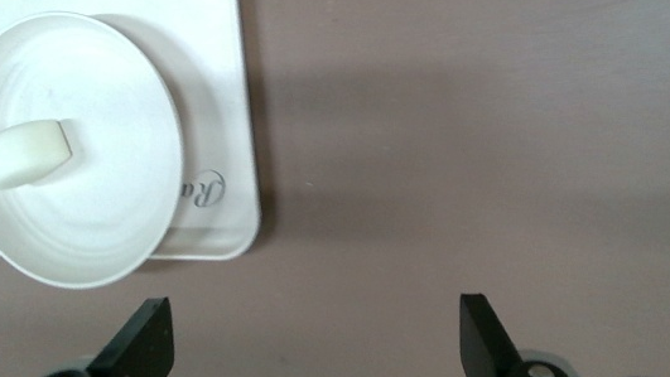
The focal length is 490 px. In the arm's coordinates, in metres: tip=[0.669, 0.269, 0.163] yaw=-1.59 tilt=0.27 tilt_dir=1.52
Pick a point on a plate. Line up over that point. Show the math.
Plate: pixel (106, 202)
Going straight down, the gripper lands at: (397, 190)
Error right in the image ≈ -0.225 m
Error up in the image ≈ -0.018 m
Image right, in the arm's axes = (cos(yaw), sin(yaw)) = (cos(-1.59), sin(-1.59)) = (-0.019, -1.000)
Image up, in the arm's axes = (-sin(yaw), cos(yaw)) = (1.000, -0.019)
Move = error right * image right + error up * image up = -0.225 * (-0.019, -1.000) + (-0.018) * (1.000, -0.019) = (-0.014, 0.225) m
Target = tip + move = (0.669, 0.269) + (-0.014, 0.225) = (0.655, 0.494) m
Length of the move = sqrt((-0.014)^2 + 0.225^2) = 0.225 m
Lined up before moving (within 0.02 m)? 0.225 >= 0.02, so no
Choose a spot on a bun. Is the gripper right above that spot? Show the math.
Bun: pixel (23, 151)
Going straight down, the gripper lands at: (397, 190)
Error right in the image ≈ -0.265 m
Error up in the image ≈ 0.025 m
Image right, in the arm's axes = (cos(yaw), sin(yaw)) = (cos(-1.59), sin(-1.59)) = (-0.019, -1.000)
Image up, in the arm's axes = (-sin(yaw), cos(yaw)) = (1.000, -0.019)
Move = error right * image right + error up * image up = -0.265 * (-0.019, -1.000) + 0.025 * (1.000, -0.019) = (0.030, 0.265) m
Target = tip + move = (0.669, 0.269) + (0.030, 0.265) = (0.699, 0.534) m
Length of the move = sqrt(0.030^2 + 0.265^2) = 0.267 m
Lined up (within 0.02 m)? 0.267 >= 0.02, so no
